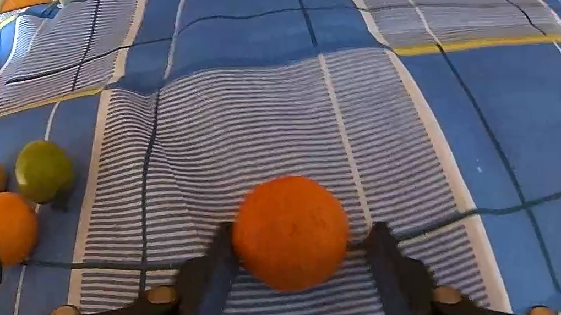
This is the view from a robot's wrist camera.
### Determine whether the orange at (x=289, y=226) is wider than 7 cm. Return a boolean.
false

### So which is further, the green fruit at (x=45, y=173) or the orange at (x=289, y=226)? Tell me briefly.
It would be the green fruit.

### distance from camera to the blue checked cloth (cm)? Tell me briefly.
Close to 15.7 cm.

